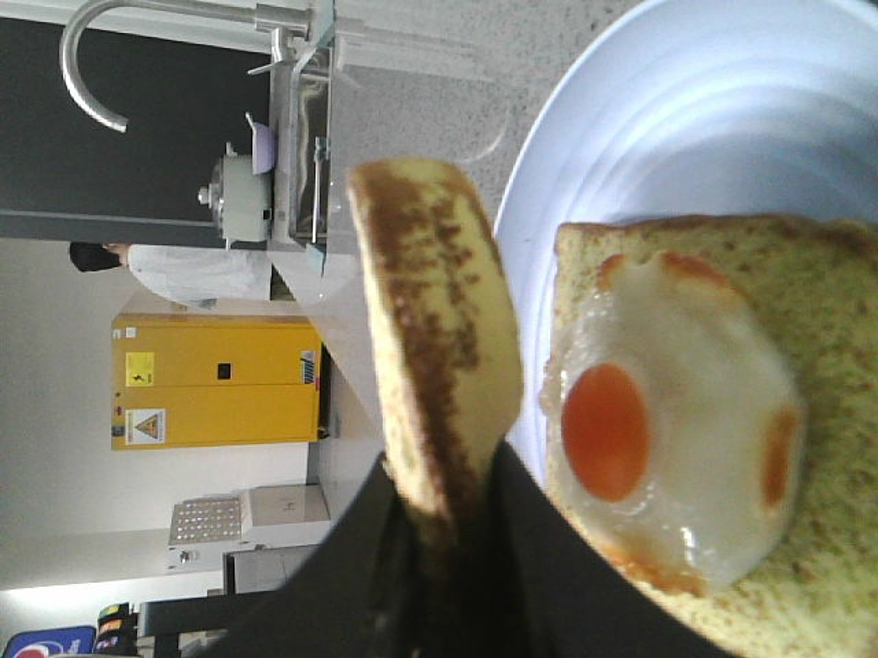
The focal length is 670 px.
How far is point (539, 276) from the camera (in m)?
0.274
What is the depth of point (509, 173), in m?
0.347
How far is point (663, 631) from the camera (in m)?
0.063
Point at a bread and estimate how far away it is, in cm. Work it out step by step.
Location: (436, 294)
Opposite edges: (418, 160), (473, 544)
Apparent span = sqrt((473 - 418)**2 + (544 - 160)**2) = 388 px
True span ~ 5.5 cm
Depth = focal length * true span / apparent span = 670 * 5.5 / 388 = 9.5 cm
